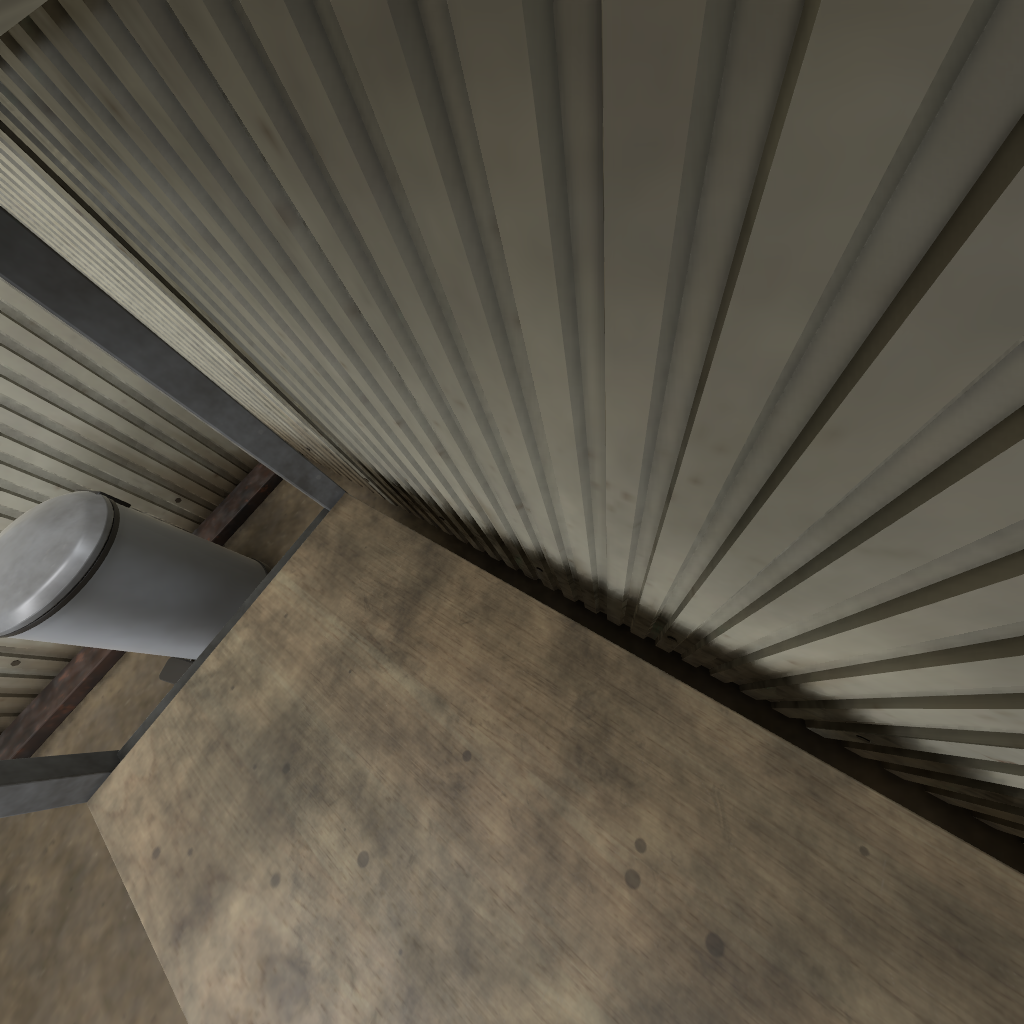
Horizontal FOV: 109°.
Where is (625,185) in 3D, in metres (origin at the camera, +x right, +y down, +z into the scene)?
(0.035, -0.101, 0.113)

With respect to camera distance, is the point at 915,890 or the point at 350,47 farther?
the point at 915,890

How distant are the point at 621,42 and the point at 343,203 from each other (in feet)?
0.530

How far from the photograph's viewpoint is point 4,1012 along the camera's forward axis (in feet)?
2.010

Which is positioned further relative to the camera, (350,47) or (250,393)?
(250,393)

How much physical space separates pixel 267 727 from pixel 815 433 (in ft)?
2.126

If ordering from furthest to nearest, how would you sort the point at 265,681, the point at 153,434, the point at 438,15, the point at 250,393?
the point at 153,434
the point at 250,393
the point at 265,681
the point at 438,15

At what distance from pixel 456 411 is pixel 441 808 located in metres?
0.422

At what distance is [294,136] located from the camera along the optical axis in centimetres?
16.9

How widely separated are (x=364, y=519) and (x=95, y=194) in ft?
1.424

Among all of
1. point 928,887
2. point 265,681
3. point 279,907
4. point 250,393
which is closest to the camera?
point 928,887

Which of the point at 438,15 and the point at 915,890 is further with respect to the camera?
the point at 915,890

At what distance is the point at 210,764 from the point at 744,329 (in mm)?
717

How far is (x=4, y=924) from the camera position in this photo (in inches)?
26.65

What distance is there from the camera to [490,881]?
362mm

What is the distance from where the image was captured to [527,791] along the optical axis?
389 millimetres

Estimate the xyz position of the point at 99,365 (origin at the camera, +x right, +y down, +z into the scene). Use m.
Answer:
(-0.854, -0.303, 0.752)

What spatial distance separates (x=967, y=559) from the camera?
6.58 inches

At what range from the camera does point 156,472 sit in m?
0.891

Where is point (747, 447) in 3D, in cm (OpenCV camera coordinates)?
(11.5, -3.1, 17.7)

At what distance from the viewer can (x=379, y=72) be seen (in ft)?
0.405

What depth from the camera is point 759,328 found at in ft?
0.413

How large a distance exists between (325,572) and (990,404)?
2.170 ft
